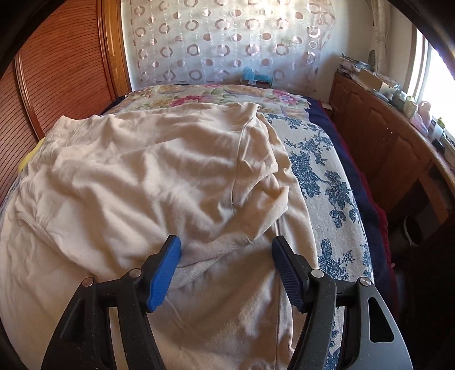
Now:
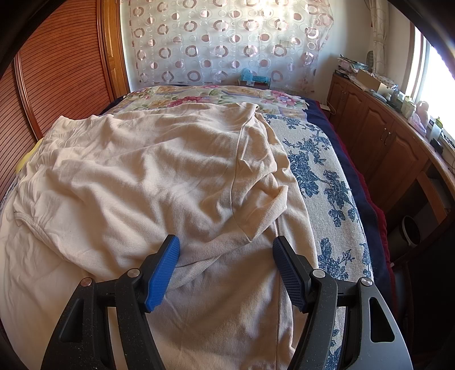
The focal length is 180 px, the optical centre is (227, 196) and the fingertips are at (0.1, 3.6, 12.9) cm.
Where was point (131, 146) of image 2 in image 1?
[132, 145]
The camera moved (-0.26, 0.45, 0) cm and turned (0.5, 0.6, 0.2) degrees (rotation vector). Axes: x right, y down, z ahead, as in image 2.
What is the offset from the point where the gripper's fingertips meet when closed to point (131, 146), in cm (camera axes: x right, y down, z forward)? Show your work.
Match in image 1: (132, 145)
Lens distortion: too large to triangulate
Depth ≈ 22.4 cm
Right of the camera ≈ -13.8 cm
Down from the camera ≈ -7.2 cm
From the fingertips = (right, down, depth) - fingertips = (-13.8, -7.2, 22.4) - (0.1, 3.6, 12.9) = (-13.9, -10.8, 9.5) cm
Between the fingers? no
